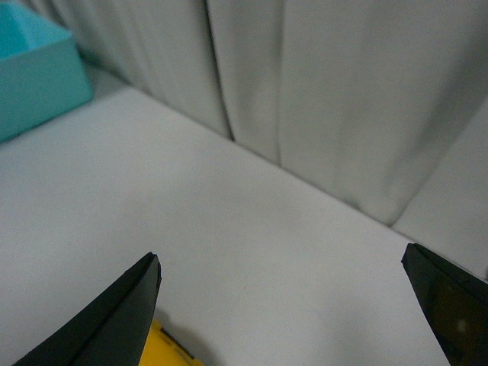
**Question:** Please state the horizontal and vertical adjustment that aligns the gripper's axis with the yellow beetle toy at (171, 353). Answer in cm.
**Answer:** 6.9 cm left, 17.7 cm down

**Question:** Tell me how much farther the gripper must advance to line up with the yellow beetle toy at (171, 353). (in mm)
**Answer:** 72 mm

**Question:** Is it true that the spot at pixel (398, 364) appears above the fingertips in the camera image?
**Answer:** no

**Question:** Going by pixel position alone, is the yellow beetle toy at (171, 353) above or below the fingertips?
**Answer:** below

